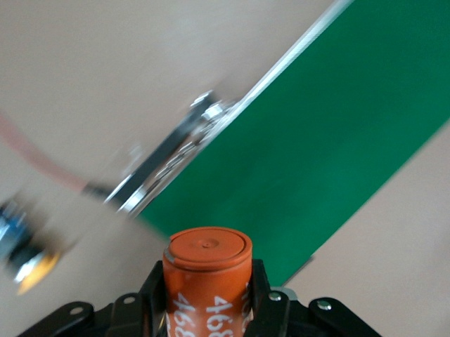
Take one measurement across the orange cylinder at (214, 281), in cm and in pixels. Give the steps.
Actual size ≈ 3.9 cm
Edges: (165, 281), (249, 281)
Apparent size = 249 - 165 = 84 px
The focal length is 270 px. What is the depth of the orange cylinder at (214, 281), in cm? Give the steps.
Distance = focal length * actual size / apparent size = 270 * 3.9 / 84 = 12.5 cm
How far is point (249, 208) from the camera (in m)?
0.24
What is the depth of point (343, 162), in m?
0.24
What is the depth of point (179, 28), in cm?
25.9
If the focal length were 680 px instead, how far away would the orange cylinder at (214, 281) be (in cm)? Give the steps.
Distance = focal length * actual size / apparent size = 680 * 3.9 / 84 = 31.6 cm
